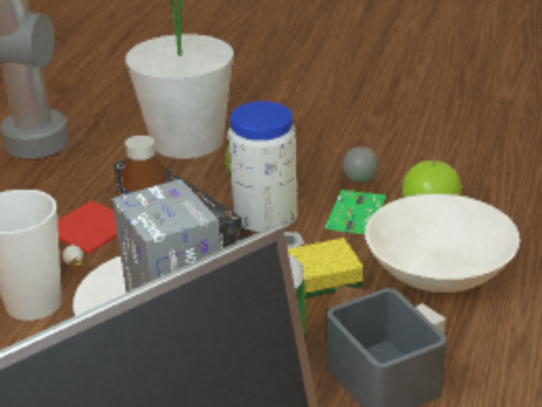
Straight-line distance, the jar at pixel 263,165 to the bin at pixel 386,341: 24cm.
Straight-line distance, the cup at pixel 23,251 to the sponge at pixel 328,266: 30cm.
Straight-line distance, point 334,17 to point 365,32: 8cm.
